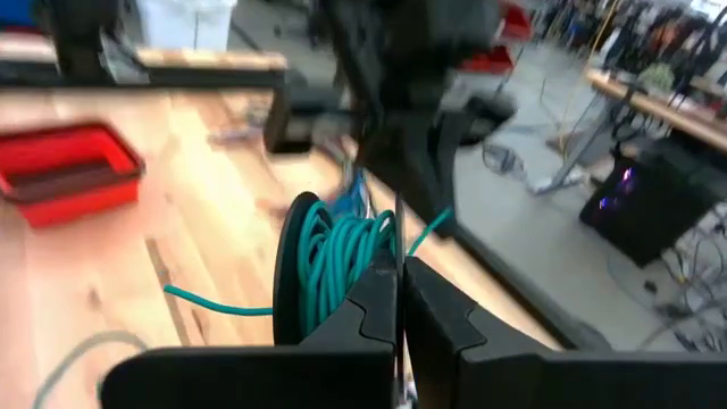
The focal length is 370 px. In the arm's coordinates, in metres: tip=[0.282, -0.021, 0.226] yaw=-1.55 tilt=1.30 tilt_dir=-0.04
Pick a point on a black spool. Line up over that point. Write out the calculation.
Black spool: pixel (289, 335)
Spot straight below the gripper: below the image
Offset right in the image ≈ -0.028 m
Offset up in the image ≈ -0.014 m (measured in the arm's xy plane; from this camera angle, the point appears above the landing spot)
Image right, in the arm's axes = (cos(yaw), sin(yaw)) = (cos(-1.55), sin(-1.55)) = (0.021, -1.000)
Image up, in the arm's axes = (-sin(yaw), cos(yaw)) = (1.000, 0.021)
Move = offset right × image right + offset up × image up = -0.028 × (0.021, -1.000) + (-0.014) × (1.000, 0.021) = (-0.015, 0.028) m
Goal = tip + move = (0.282, -0.021) + (-0.015, 0.028) = (0.267, 0.007) m
Length of the move = √((-0.015)² + 0.028²) = 0.032 m
Lined up to begin with (within 0.02 m)? 0.032 ≥ 0.02, so no
